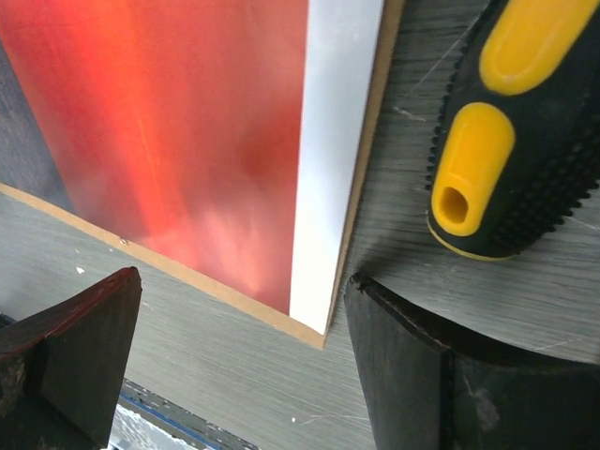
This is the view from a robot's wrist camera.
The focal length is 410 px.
What distance is the black-and-yellow screwdriver handle located at (545, 112) from the robot's fingertips? [inches] A rough figure will do.
=> 4 inches
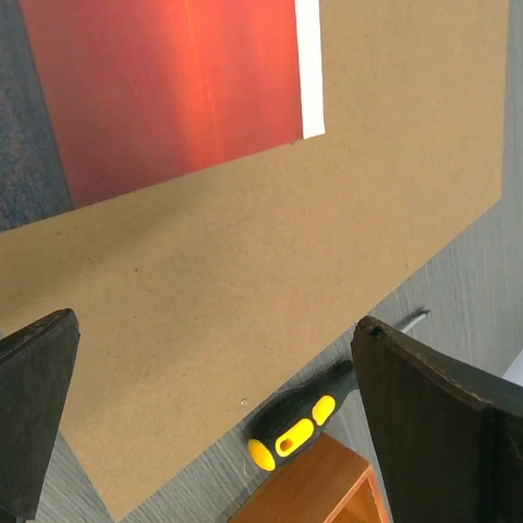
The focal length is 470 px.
What distance is the black-and-yellow screwdriver handle located at (287, 427) from the robot's fingertips? [inches] A rough figure will do.
=> 6 inches
